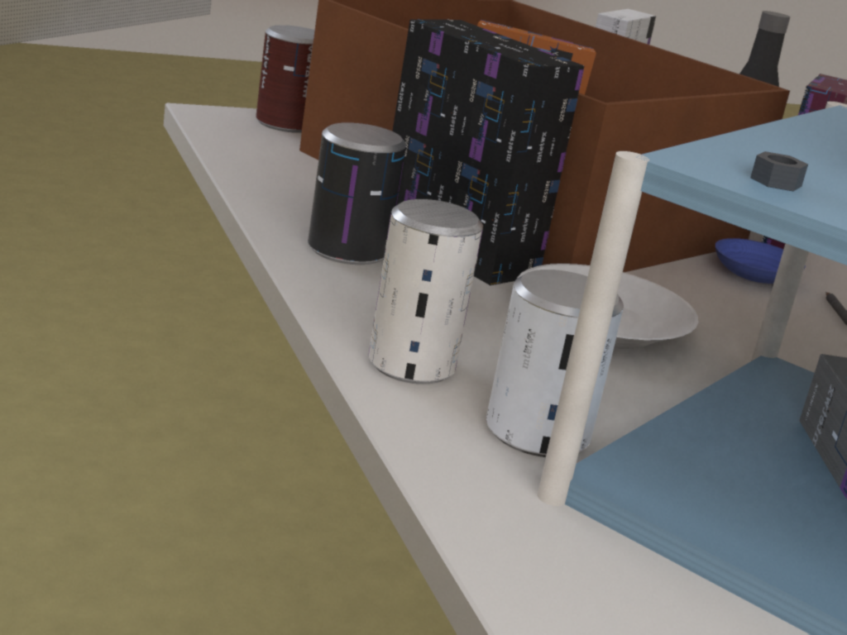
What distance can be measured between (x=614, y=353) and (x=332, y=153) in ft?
0.964

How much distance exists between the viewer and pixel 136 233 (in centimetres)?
363.4

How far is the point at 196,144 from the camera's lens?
1363 millimetres

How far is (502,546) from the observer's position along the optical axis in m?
0.740

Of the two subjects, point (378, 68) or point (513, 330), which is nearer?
point (513, 330)

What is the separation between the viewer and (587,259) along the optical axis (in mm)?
1159

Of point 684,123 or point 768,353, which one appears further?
point 684,123

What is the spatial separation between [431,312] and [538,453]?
0.128 metres

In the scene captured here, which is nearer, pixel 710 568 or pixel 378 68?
pixel 710 568

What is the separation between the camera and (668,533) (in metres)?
0.752

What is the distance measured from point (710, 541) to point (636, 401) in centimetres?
21.4

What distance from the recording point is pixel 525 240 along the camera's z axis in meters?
1.126

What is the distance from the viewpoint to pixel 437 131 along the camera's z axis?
3.747 ft

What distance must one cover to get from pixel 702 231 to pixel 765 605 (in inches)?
24.33

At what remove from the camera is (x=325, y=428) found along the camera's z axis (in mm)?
2763

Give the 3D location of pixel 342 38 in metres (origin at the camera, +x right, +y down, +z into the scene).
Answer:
(-0.084, -0.292, 1.320)

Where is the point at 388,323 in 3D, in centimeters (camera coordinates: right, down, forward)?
(-2.5, 0.4, 90.4)
